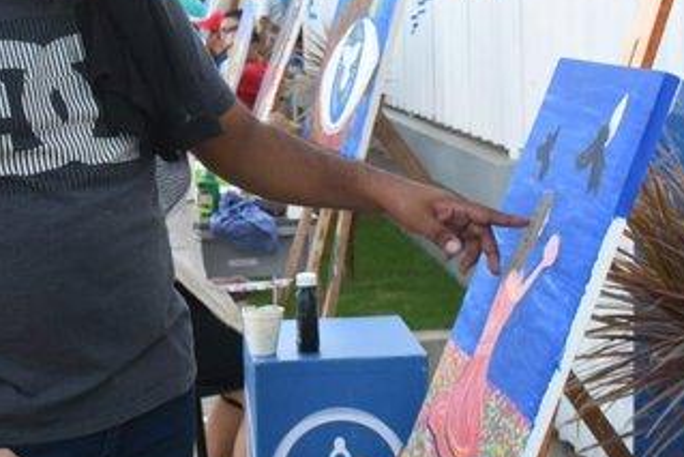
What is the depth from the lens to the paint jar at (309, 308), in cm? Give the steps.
Edge pixels: (307, 271), (309, 355)
Physical size across the view ≈ 20.2 cm
Apparent size = √((309 - 307)² + (355 - 271)²) = 84 px
Focal length ≈ 1430 px
Distance = focal length × physical size / apparent size = 1430 × 20.2 / 84 = 343.9 cm
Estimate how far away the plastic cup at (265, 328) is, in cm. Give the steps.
Edge pixels: (262, 305), (262, 357)
Physical size across the view ≈ 12.6 cm
Apparent size = 357 - 305 = 52 px
Distance = focal length × physical size / apparent size = 1430 × 12.6 / 52 = 346.5 cm
